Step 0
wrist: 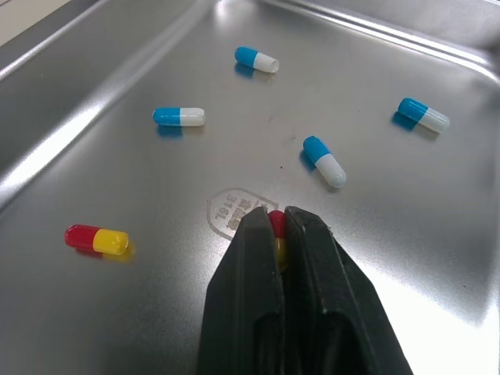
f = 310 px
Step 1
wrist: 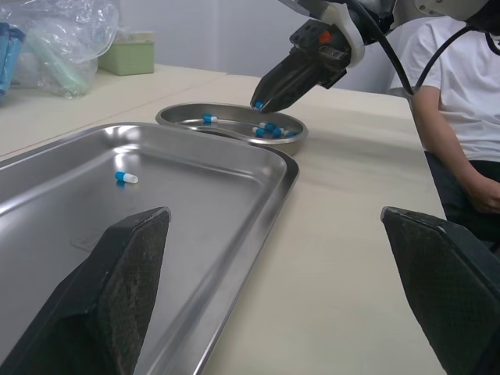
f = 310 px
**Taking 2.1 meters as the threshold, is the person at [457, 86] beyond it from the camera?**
no

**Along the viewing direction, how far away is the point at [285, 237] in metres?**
approx. 0.213 meters

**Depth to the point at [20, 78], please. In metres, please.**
approx. 0.489 meters

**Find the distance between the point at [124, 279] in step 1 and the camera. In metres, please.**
approx. 0.066 meters

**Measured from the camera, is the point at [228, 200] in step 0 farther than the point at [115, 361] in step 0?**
yes

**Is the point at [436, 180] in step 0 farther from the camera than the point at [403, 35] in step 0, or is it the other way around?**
the point at [403, 35] in step 0

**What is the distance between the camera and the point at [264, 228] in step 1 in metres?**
approx. 0.185 meters

